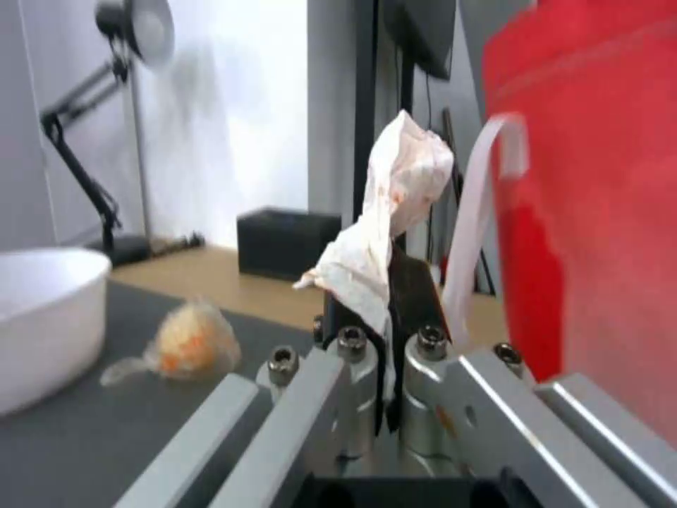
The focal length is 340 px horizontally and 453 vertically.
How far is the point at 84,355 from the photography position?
42.6cm

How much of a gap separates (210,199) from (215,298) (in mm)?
355

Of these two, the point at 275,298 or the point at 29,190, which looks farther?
the point at 29,190

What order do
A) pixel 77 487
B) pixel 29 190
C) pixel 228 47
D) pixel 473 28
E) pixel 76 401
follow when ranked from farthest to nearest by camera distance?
pixel 473 28
pixel 29 190
pixel 228 47
pixel 76 401
pixel 77 487

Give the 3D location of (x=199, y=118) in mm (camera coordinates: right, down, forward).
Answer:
(-371, -270, 904)

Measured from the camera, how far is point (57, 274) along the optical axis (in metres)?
0.502

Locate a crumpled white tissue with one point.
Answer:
(394,204)

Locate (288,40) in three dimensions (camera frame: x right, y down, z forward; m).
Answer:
(-0.118, -0.361, 0.768)

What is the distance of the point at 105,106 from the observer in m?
0.971

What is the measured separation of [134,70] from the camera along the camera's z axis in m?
0.957

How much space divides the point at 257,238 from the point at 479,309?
17.85 inches

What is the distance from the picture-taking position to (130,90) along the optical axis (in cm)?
94.9

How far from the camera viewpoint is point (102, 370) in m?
0.437

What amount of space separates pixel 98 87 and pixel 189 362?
703 mm

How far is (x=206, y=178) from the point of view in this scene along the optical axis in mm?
929

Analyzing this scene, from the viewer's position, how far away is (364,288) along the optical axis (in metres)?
0.115

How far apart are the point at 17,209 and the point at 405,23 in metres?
1.191

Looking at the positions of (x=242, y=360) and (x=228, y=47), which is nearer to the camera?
(x=242, y=360)
